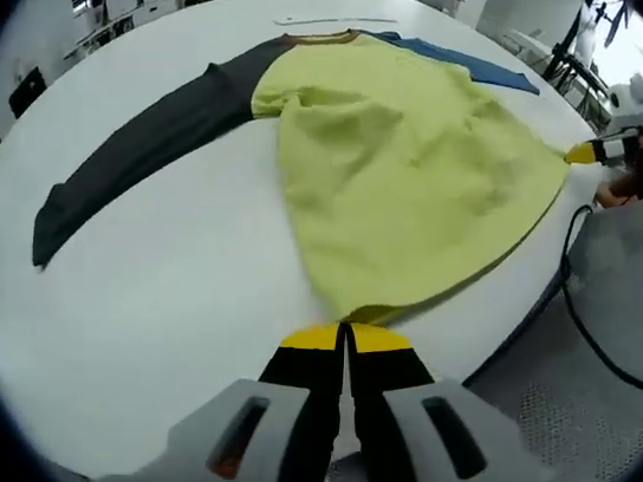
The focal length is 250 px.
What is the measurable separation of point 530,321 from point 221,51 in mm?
512

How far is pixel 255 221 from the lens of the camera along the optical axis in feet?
0.558

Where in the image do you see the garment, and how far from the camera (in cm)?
(402,165), 18.8 cm

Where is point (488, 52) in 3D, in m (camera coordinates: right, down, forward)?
(0.416, -0.470, 0.382)

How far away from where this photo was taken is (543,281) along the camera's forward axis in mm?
151

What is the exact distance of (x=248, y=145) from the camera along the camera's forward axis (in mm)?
198

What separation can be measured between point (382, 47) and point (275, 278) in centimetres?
35.5

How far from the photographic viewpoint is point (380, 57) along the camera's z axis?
0.267m

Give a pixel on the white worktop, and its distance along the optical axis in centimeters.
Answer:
(177, 295), 14.7 centimeters

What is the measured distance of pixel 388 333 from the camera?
0.100 m

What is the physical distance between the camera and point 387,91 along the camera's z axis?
22.8 cm

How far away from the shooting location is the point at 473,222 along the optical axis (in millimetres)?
168

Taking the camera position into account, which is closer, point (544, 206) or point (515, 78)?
point (544, 206)

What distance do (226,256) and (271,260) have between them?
3.1cm

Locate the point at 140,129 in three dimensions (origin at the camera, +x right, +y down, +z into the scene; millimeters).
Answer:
(-198, -111, 194)

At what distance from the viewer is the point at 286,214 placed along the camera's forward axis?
0.173m

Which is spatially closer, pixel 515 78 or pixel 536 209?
pixel 536 209

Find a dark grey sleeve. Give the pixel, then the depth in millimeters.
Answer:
[143,152], 180 millimeters

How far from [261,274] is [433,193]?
0.453ft

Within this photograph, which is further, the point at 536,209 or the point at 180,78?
the point at 180,78
